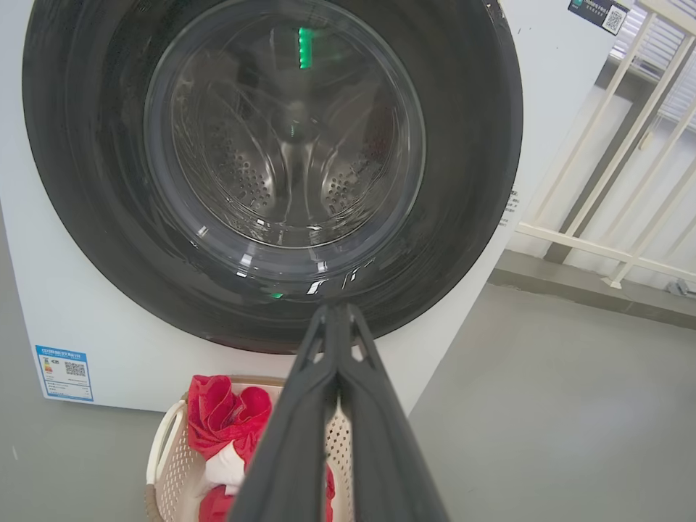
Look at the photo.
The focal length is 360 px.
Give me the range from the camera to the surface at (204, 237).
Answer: I'd estimate 441 mm.
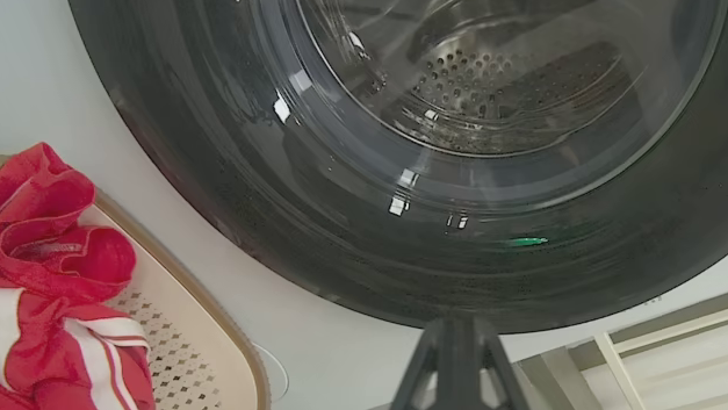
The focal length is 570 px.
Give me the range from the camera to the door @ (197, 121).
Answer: I'd estimate 437 mm.
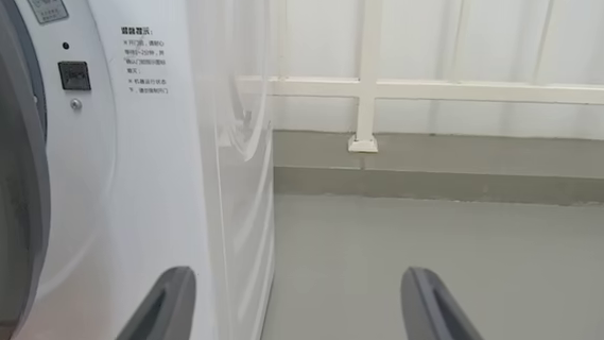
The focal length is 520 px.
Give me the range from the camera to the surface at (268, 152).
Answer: I'd estimate 801 mm.
